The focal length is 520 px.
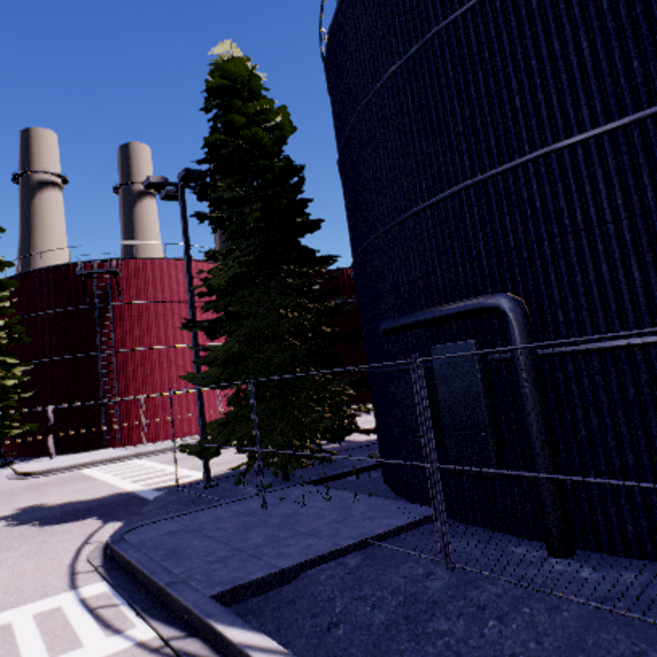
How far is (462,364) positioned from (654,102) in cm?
480

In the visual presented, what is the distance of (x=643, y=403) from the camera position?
747 cm

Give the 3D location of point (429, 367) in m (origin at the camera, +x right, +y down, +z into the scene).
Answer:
(1.97, 0.74, 10.45)

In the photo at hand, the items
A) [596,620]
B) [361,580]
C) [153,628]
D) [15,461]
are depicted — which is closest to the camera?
[596,620]

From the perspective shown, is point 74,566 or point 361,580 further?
point 74,566

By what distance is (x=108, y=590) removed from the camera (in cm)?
883

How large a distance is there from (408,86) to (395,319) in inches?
188

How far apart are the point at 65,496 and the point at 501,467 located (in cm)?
1560

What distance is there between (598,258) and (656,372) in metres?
1.75

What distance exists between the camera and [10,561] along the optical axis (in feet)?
36.4

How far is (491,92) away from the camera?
8.77 m

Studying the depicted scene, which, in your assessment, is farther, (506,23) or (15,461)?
(15,461)

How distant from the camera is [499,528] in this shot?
30.4 ft

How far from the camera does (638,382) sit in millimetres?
7500

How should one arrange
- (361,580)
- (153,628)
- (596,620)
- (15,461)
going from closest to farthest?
(596,620), (153,628), (361,580), (15,461)

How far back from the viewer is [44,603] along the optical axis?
337 inches

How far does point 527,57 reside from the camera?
326 inches

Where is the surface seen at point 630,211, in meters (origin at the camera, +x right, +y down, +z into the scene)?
(4.25, -1.68, 7.46)

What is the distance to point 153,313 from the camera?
111 ft

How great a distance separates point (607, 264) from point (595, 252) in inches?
10.2

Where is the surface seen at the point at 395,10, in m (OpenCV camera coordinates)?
(1.38, -6.68, 10.46)

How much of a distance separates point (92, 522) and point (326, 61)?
14.5m
